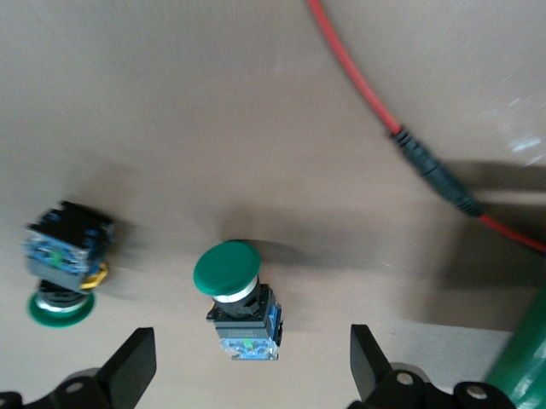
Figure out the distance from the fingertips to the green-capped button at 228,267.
The gap is 3.9 centimeters.
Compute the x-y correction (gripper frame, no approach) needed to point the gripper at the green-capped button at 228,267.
It's 1.6 centimeters to the left and 2.7 centimeters up.
